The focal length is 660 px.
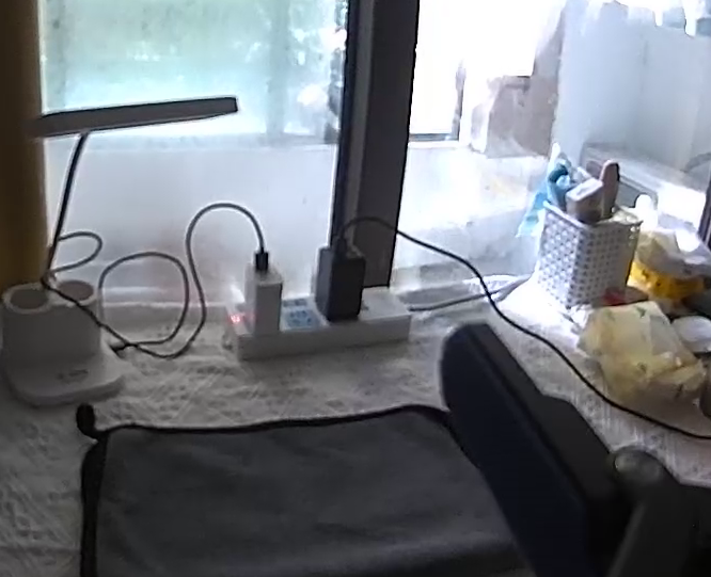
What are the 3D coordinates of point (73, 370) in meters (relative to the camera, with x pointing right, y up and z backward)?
(-0.249, -0.081, -0.551)

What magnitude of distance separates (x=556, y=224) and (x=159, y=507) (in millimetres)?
553

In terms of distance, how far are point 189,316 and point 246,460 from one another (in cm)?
24.1

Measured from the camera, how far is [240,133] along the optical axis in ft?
2.553

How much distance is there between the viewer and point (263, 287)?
0.619m

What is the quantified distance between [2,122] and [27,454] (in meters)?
0.302

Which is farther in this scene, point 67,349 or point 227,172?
point 227,172

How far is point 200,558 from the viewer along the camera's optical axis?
394 millimetres

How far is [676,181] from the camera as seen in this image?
1215 millimetres

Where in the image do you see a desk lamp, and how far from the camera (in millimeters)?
(65, 365), 554 millimeters

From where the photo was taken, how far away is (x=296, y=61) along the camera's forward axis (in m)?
0.766

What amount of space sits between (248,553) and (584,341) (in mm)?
418

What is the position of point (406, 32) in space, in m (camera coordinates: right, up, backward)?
(0.070, 0.304, -0.753)

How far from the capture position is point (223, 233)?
828 millimetres

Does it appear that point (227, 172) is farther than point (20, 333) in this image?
Yes

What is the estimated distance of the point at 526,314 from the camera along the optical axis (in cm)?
77.9

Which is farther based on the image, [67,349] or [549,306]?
[549,306]

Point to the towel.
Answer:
(289, 509)

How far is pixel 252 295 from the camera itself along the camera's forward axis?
0.631 m
